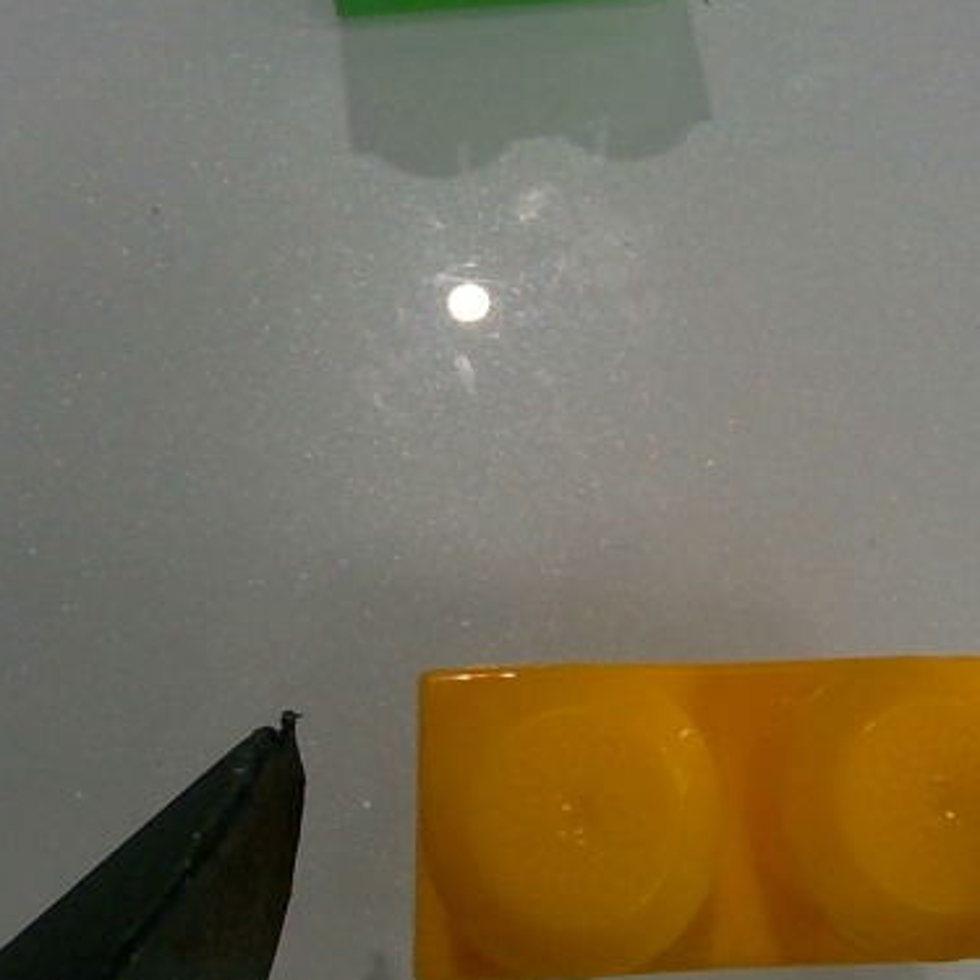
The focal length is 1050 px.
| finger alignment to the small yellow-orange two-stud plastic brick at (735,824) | 0.004 m right and 0.007 m down |
